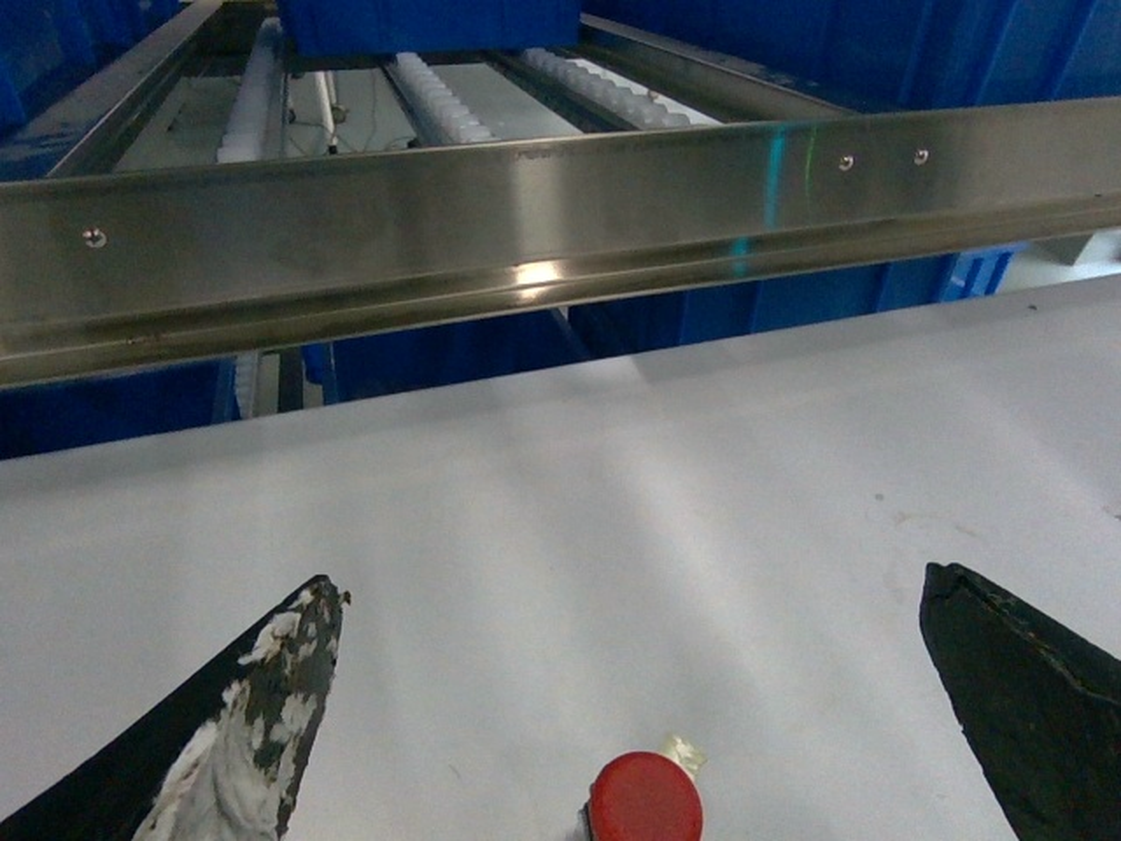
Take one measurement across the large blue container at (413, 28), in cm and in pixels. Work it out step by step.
Actual size: about 32.3 cm
Edges: (286, 28), (577, 28)
Size in the image = 577 - 286 = 291 px
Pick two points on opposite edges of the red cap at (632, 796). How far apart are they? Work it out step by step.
Actual size: about 3.6 cm
Edges: (591, 796), (697, 796)
Size in the image = 697 - 591 = 106 px
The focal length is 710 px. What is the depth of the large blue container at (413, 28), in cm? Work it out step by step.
Distance = focal length * actual size / size in the image = 710 * 32.3 / 291 = 78.8 cm
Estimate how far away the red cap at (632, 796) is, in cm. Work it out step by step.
Distance = focal length * actual size / size in the image = 710 * 3.6 / 106 = 24.1 cm
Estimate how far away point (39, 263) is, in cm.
32.0
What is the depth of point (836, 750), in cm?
32.3
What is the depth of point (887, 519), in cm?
42.9
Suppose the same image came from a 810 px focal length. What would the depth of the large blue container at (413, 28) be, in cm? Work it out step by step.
Distance = focal length * actual size / size in the image = 810 * 32.3 / 291 = 89.9 cm
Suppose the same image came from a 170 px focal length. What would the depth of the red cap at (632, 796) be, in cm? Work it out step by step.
Distance = focal length * actual size / size in the image = 170 * 3.6 / 106 = 5.8 cm
